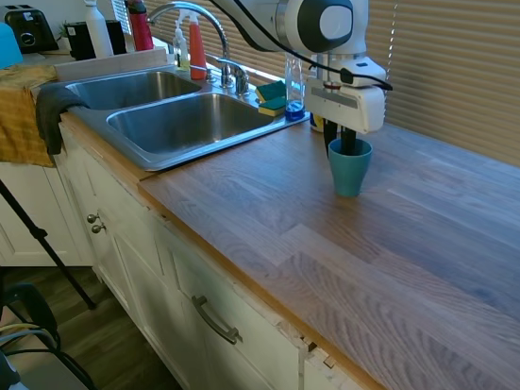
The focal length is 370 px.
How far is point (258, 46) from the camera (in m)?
0.614
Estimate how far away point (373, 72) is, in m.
0.586
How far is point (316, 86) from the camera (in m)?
0.706
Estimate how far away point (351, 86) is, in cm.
60.0
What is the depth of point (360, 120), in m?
0.615
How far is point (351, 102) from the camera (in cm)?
62.7
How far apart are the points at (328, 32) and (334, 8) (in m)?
0.033
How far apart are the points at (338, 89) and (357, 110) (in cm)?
5.5
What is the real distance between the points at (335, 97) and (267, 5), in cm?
19.4
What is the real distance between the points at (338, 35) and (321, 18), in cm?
4.1
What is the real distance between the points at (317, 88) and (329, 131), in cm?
8.5
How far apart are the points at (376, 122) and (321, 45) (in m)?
0.152
